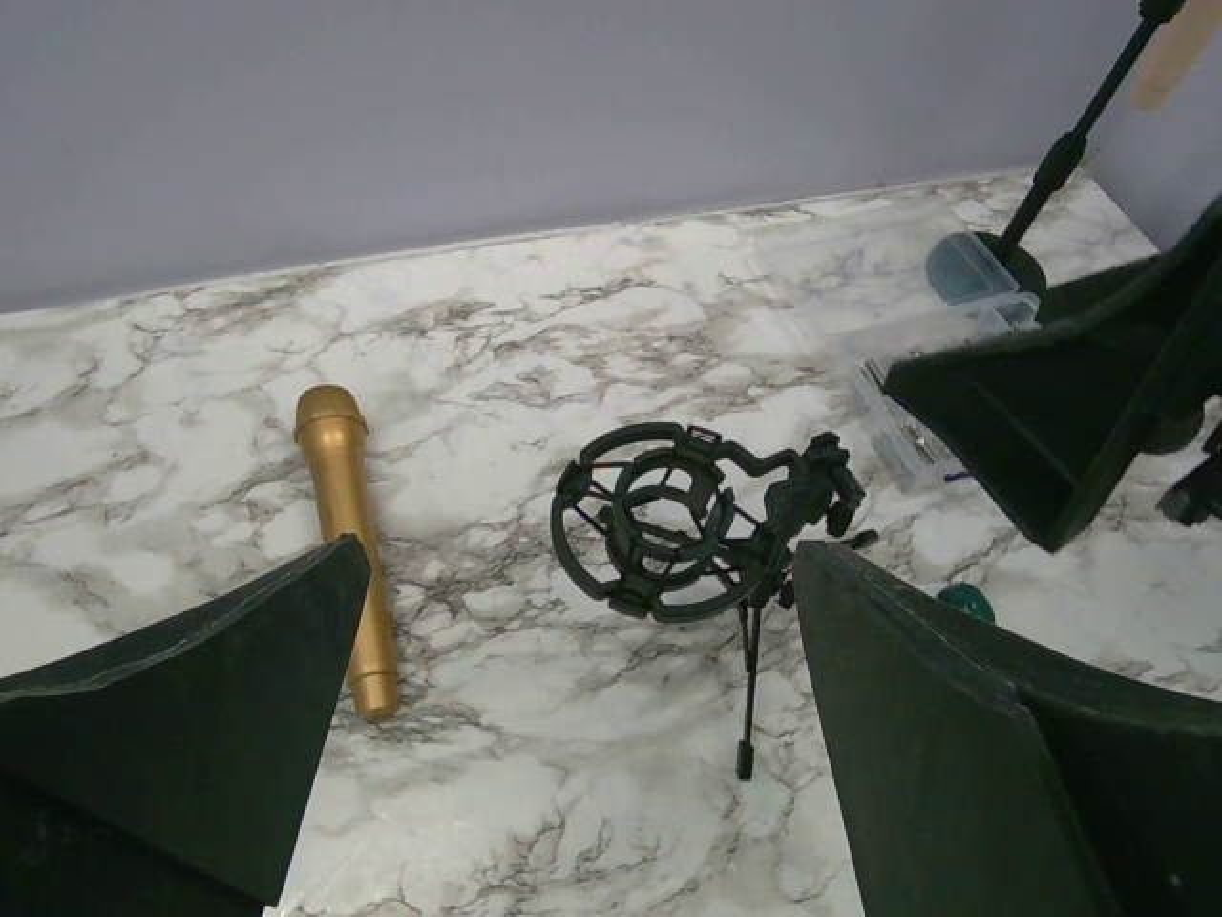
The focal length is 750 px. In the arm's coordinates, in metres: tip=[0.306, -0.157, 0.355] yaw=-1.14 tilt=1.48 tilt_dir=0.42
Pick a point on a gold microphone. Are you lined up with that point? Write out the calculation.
Gold microphone: at (329, 434)
Going straight down, the gripper lands at: (550, 832)
Error right in the picture: about -0.162 m
Error up in the picture: about 0.236 m
Picture right, in the arm's axes = (cos(yaw), sin(yaw)) = (cos(-1.14), sin(-1.14)) = (0.418, -0.909)
Picture up, in the arm's axes = (-sin(yaw), cos(yaw)) = (0.909, 0.418)
Move = error right * picture right + error up * picture up = -0.162 * (0.418, -0.909) + 0.236 * (0.909, 0.418) = (0.147, 0.246) m
Target = tip + move = (0.306, -0.157) + (0.147, 0.246) = (0.453, 0.089) m
Length of the move = sqrt(0.147^2 + 0.246^2) = 0.287 m
Lined up (within 0.02 m)? 0.287 >= 0.02, so no
